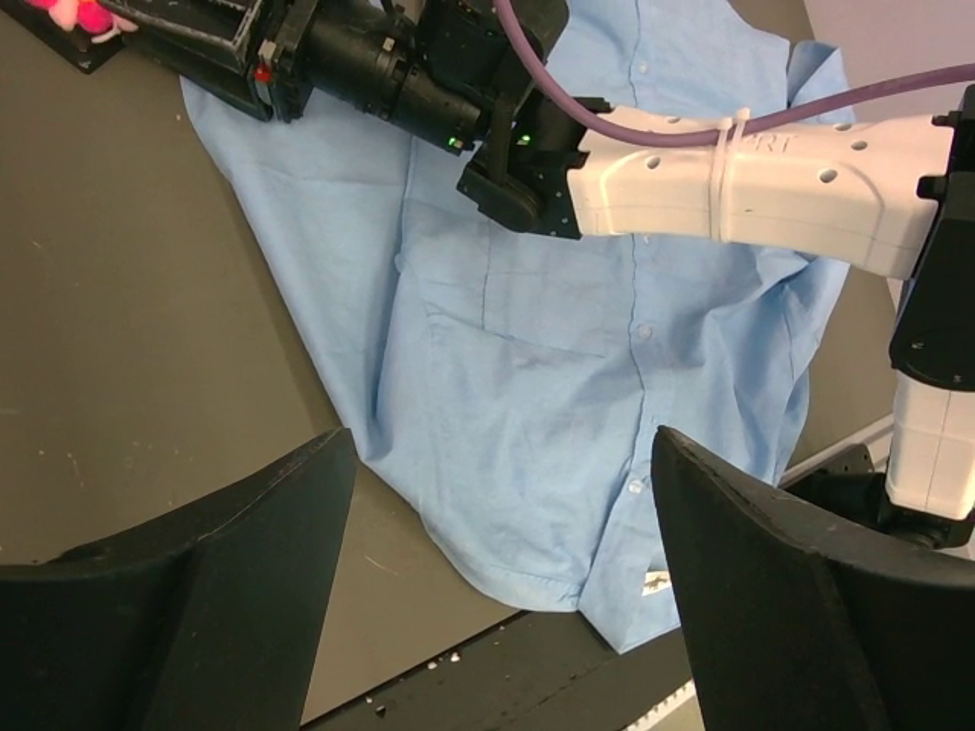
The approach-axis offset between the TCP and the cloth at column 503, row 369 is 19.7 cm.
